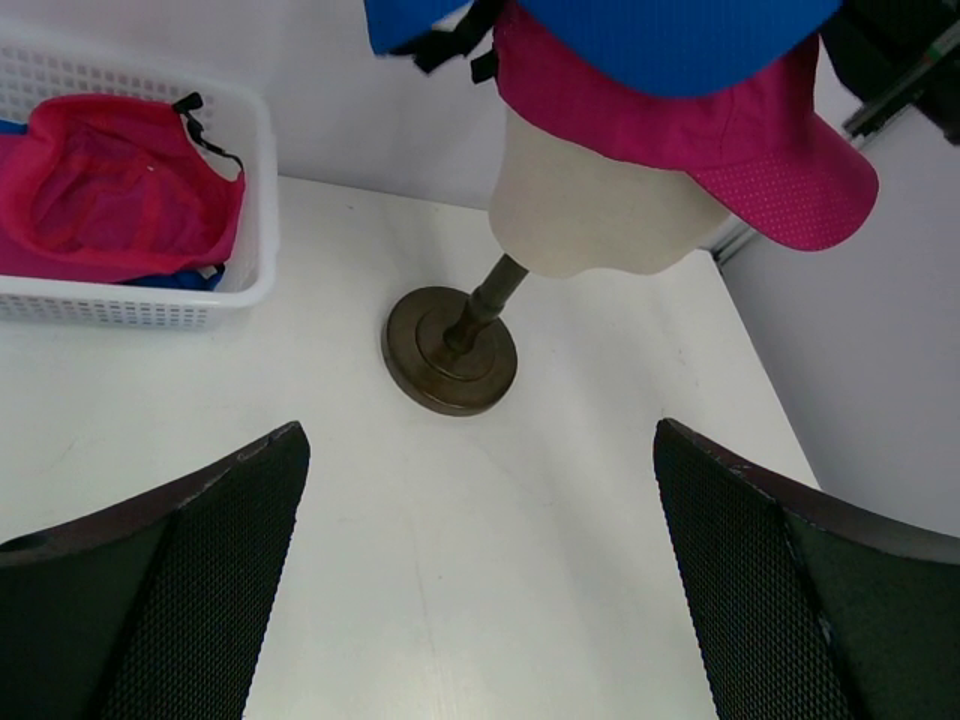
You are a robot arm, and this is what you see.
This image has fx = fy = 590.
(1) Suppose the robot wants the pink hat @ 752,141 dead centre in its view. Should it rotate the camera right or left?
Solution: Right.
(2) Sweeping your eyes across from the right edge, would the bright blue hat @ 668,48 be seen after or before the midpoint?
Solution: Before.
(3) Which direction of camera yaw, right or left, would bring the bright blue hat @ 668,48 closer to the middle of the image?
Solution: Right.
